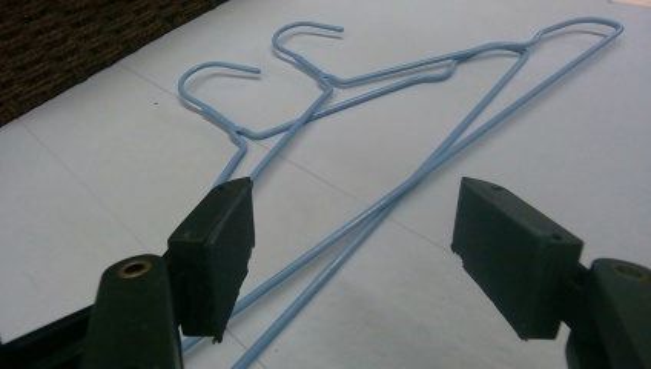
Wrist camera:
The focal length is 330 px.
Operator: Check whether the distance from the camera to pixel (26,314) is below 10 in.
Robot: yes
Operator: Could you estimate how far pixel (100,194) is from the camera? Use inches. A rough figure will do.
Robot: ~8 in
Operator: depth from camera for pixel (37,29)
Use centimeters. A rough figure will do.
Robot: ~26 cm
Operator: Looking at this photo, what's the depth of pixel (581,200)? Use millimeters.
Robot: ~173 mm
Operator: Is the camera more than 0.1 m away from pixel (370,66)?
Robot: yes
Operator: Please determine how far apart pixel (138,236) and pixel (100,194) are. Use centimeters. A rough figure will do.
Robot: ~5 cm
